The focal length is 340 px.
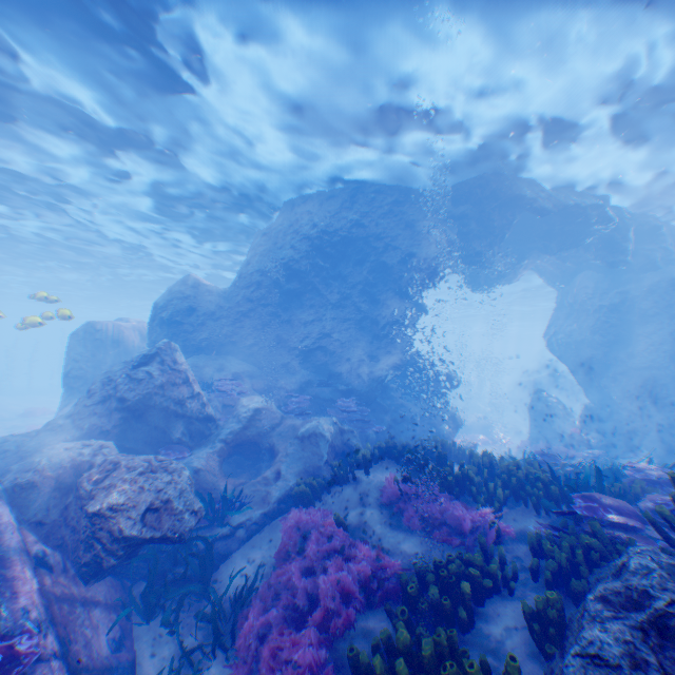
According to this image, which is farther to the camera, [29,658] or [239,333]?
[239,333]

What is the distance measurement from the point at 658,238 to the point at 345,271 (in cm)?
1609

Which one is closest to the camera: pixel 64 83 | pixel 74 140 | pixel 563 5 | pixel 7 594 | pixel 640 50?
pixel 7 594

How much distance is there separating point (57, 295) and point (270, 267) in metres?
44.7

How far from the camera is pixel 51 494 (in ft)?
21.3

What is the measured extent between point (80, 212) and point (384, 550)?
22792mm

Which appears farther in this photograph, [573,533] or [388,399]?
[388,399]

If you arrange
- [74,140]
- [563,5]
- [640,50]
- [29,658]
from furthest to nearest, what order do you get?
[74,140]
[640,50]
[563,5]
[29,658]

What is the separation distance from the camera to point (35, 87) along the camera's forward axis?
408 inches

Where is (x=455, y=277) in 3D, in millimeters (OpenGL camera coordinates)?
(10491, 5316, -30109)

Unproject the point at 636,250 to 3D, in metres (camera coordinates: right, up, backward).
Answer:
(15.38, 4.48, -17.36)

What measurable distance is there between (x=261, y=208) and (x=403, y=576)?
17204 millimetres

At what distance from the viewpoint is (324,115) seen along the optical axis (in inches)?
440

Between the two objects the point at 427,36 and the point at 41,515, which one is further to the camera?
the point at 427,36

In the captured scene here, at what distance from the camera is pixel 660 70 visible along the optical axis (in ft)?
30.0

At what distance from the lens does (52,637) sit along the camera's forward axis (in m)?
4.37

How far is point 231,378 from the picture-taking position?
43.0 ft

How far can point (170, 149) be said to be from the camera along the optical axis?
43.2 feet

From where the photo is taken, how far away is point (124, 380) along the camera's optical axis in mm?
9625

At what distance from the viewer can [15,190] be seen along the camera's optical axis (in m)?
16.8

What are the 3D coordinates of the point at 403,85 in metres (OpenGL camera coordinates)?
(1.94, 7.39, -9.91)

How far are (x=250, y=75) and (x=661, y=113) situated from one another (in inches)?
503

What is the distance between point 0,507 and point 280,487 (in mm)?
5358
